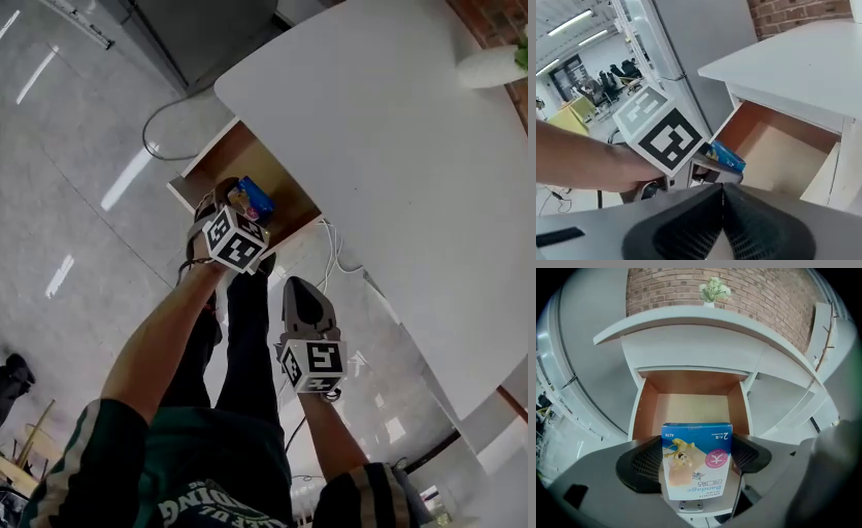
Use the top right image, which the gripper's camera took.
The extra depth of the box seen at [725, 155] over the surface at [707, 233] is twenty-one centimetres.
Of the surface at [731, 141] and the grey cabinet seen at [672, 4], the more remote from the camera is the grey cabinet seen at [672, 4].
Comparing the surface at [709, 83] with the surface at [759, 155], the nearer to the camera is the surface at [759, 155].
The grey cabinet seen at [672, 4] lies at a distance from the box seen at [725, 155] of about sixty-seven centimetres.
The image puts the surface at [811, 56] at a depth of nineteen centimetres.
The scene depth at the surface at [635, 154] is twenty-one centimetres.
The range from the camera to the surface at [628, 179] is twenty-one centimetres.
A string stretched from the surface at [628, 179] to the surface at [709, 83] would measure sixty-seven centimetres.
